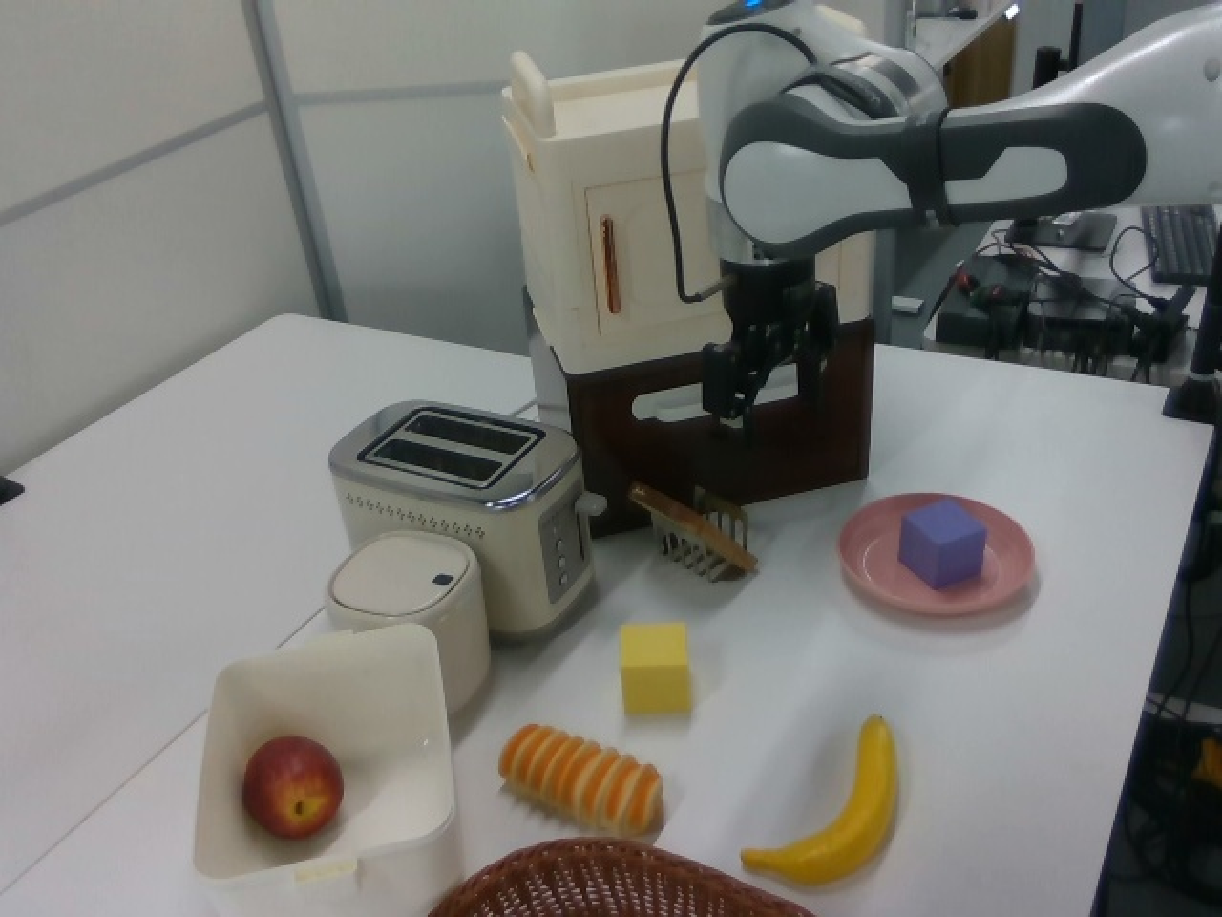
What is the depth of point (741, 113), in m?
0.73
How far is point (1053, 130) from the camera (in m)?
0.62
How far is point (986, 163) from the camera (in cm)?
64.6
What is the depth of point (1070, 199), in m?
0.64
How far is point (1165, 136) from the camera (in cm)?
61.0
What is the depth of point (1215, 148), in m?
0.60
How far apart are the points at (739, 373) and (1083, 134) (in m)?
0.38
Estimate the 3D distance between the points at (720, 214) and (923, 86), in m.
0.17
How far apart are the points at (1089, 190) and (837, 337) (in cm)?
38.0
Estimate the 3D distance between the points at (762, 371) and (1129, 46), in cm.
37.7
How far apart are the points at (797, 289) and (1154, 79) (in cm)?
32.9
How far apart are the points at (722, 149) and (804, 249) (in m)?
0.08
